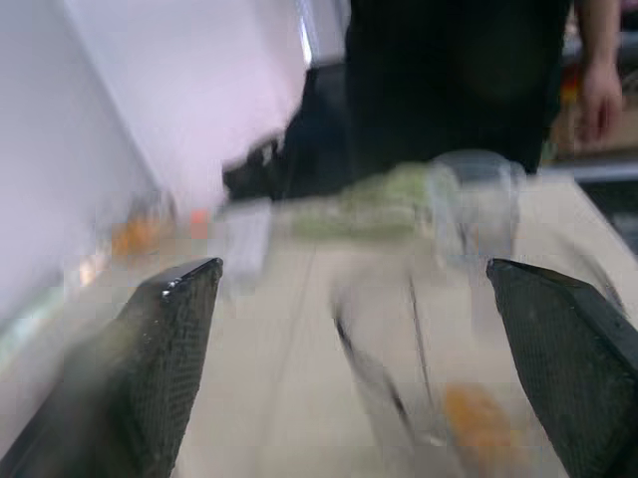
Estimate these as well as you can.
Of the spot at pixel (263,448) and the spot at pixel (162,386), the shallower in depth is the spot at pixel (162,386).
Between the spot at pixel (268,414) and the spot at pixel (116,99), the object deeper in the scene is the spot at pixel (116,99).
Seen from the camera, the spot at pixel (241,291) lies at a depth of 53.2 centimeters.
